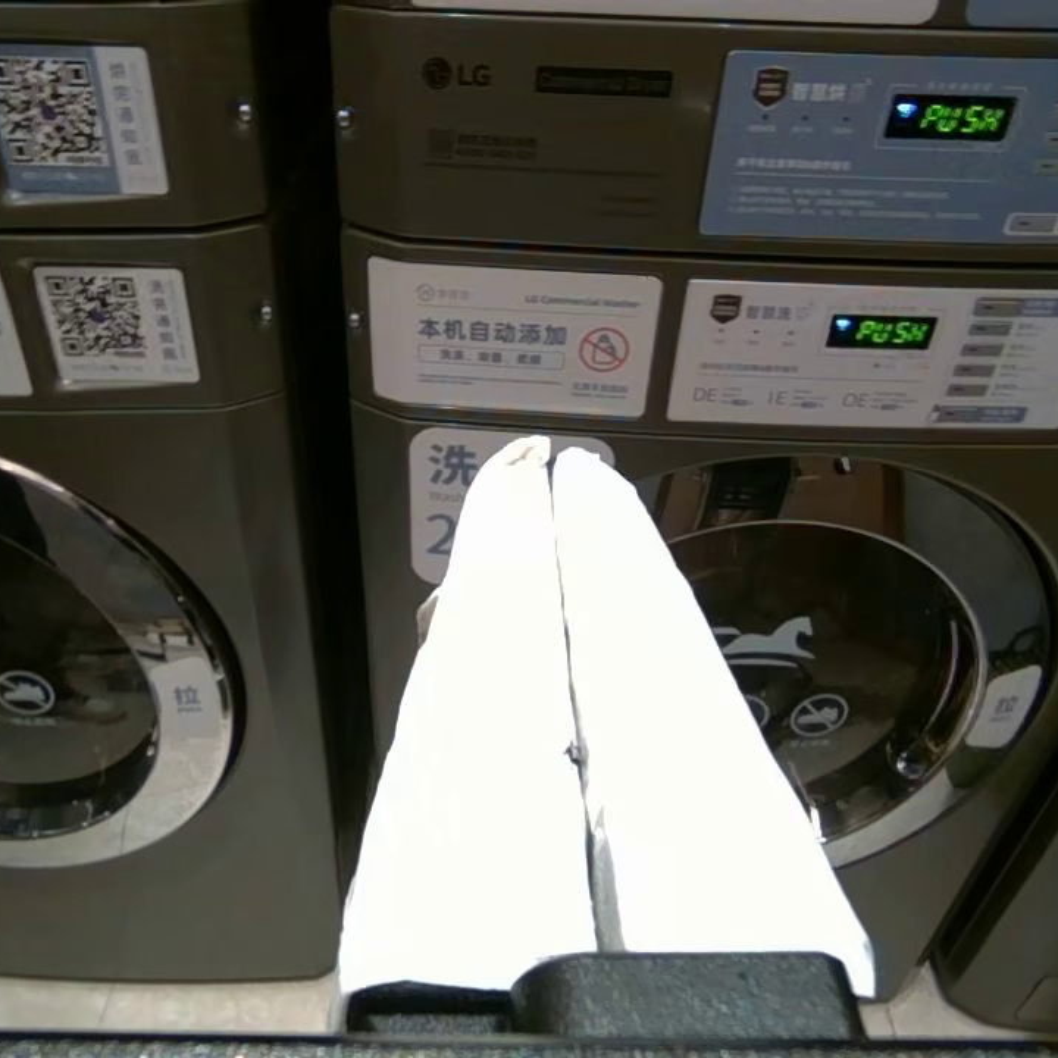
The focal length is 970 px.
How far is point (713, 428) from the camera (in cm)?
70.2
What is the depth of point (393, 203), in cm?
62.3
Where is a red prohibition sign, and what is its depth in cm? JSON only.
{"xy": [607, 347], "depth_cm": 66.8}
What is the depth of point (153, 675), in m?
0.90
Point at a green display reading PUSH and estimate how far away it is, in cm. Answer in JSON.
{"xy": [861, 332], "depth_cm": 64.8}
